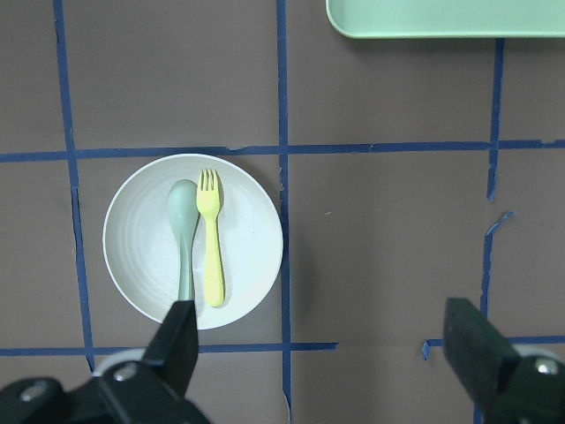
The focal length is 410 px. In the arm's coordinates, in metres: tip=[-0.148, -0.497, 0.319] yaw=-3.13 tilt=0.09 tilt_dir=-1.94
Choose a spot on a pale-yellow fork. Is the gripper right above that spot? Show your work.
Pale-yellow fork: at (209, 240)
Going straight down, the gripper lands at: (296, 210)
Gap right in the picture: about -0.099 m
Gap up in the picture: about -0.031 m
Picture right, in the arm's axes = (cos(yaw), sin(yaw)) = (cos(-3.13), sin(-3.13)) = (-1.000, -0.012)
Picture up, in the arm's axes = (-sin(yaw), cos(yaw)) = (0.012, -1.000)
Move = gap right * picture right + gap up * picture up = -0.099 * (-1.000, -0.012) + (-0.031) * (0.012, -1.000) = (0.099, 0.032) m
Target = tip + move = (-0.148, -0.497) + (0.099, 0.032) = (-0.049, -0.465) m
Distance to move = sqrt(0.099^2 + 0.032^2) = 0.104 m
Lined up (within 0.02 m)? 0.104 >= 0.02, so no
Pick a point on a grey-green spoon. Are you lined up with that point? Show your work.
Grey-green spoon: at (183, 235)
Going straight down, the gripper lands at: (296, 210)
Gap right in the picture: about -0.129 m
Gap up in the picture: about -0.024 m
Picture right, in the arm's axes = (cos(yaw), sin(yaw)) = (cos(-3.13), sin(-3.13)) = (-1.000, -0.012)
Picture up, in the arm's axes = (-sin(yaw), cos(yaw)) = (0.012, -1.000)
Move = gap right * picture right + gap up * picture up = -0.129 * (-1.000, -0.012) + (-0.024) * (0.012, -1.000) = (0.129, 0.026) m
Target = tip + move = (-0.148, -0.497) + (0.129, 0.026) = (-0.019, -0.471) m
Distance to move = sqrt(0.129^2 + 0.026^2) = 0.132 m
Lined up (within 0.02 m)? 0.132 >= 0.02, so no
